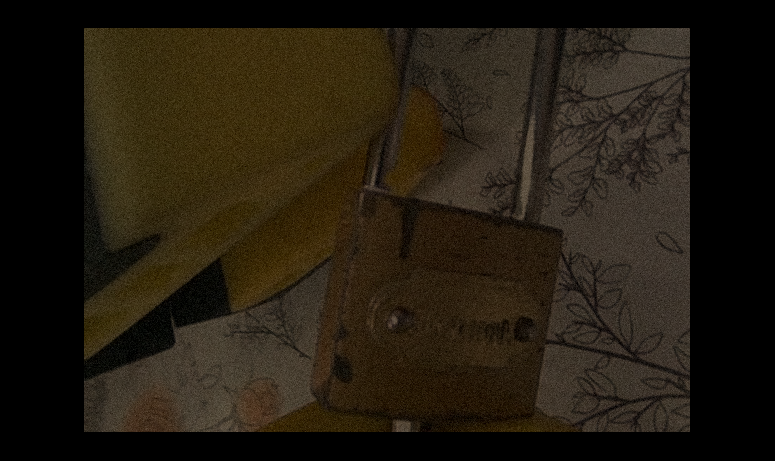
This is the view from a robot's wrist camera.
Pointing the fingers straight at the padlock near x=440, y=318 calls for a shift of 0.00m to the right and 0.03m up.
